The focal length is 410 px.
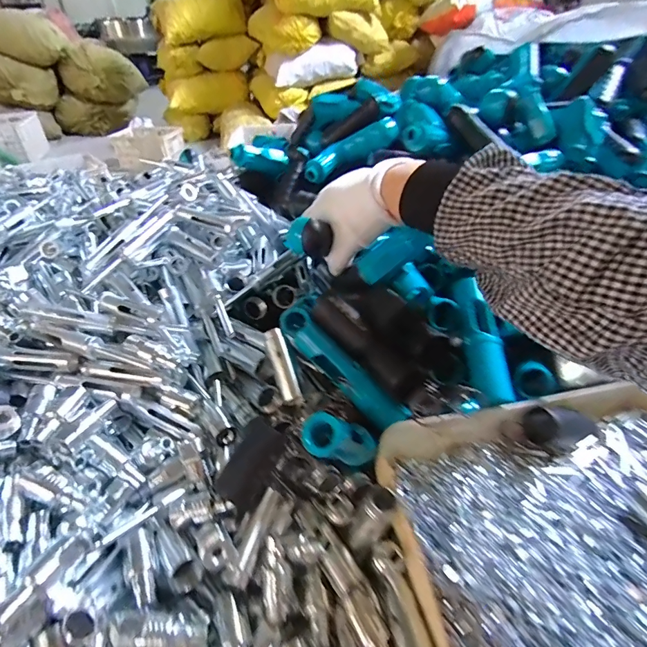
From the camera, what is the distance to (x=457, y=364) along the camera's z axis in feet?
1.210

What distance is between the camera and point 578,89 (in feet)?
2.029

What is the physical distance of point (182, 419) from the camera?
35.7cm

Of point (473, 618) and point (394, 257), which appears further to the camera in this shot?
point (394, 257)

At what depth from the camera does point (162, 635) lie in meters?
0.246

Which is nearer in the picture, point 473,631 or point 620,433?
point 473,631

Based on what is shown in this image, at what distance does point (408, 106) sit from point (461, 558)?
1.926 ft

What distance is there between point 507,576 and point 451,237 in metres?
0.239

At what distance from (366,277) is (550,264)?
0.575ft

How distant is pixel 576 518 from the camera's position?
0.322 m

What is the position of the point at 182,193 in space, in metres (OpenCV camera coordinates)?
(-0.160, -0.147, 0.459)

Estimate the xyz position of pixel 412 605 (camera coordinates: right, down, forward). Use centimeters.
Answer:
(6.1, 19.4, 27.9)

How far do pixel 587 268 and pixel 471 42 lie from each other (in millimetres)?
701

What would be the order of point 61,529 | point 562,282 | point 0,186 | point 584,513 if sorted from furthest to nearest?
1. point 0,186
2. point 584,513
3. point 61,529
4. point 562,282

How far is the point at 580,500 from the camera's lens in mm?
337

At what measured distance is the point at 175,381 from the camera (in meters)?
0.372

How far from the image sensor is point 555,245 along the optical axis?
240 millimetres

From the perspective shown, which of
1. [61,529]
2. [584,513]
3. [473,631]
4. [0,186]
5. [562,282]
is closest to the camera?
[562,282]

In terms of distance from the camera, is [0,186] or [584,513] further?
[0,186]

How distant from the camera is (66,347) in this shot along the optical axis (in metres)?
0.351

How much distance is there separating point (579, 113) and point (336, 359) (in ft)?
1.638

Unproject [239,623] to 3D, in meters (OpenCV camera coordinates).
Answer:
(-0.057, 0.204, 0.276)

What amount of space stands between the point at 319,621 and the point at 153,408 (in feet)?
0.695
